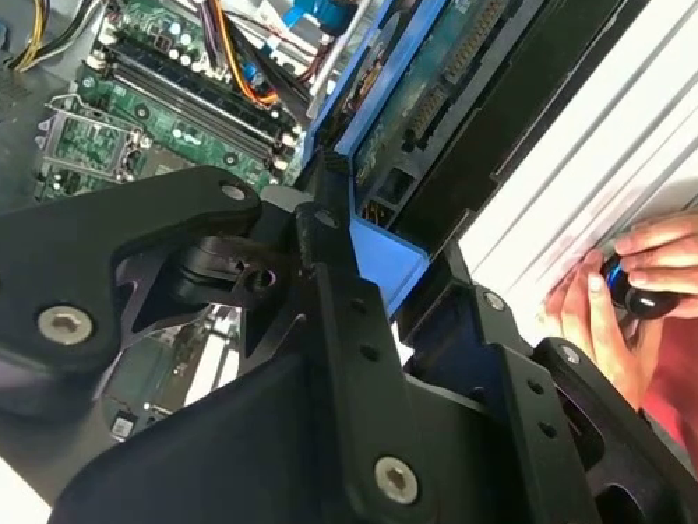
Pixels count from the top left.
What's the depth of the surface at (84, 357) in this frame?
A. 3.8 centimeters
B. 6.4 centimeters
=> B
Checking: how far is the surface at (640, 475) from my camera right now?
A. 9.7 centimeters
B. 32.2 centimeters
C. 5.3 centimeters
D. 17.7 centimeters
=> A
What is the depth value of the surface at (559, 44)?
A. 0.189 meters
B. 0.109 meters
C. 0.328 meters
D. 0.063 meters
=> B
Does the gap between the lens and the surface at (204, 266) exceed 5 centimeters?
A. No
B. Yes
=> B
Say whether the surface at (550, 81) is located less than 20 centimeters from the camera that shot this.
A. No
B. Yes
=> B
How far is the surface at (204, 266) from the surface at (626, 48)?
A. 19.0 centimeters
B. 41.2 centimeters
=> B
